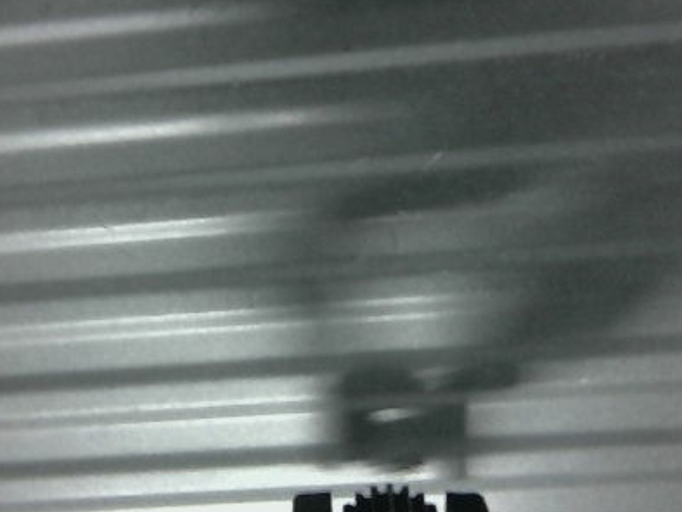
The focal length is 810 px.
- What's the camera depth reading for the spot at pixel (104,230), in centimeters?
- 16.6 cm from the camera.
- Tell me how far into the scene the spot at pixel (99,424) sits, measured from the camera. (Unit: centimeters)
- That's 17.7 cm.
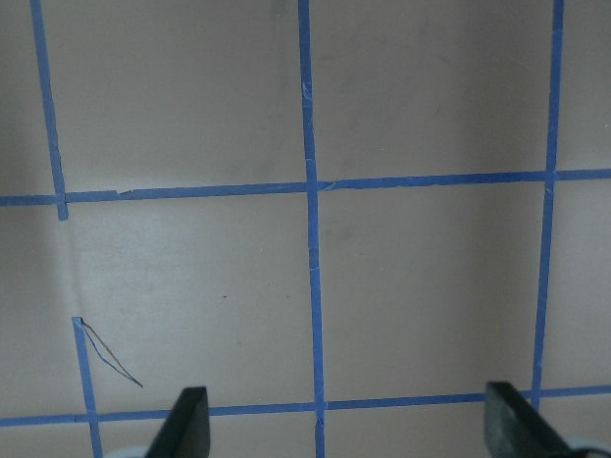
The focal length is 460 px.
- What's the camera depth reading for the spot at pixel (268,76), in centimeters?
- 43.2 cm from the camera.
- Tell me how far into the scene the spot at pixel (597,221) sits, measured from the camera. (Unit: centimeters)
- That's 46.5 cm.
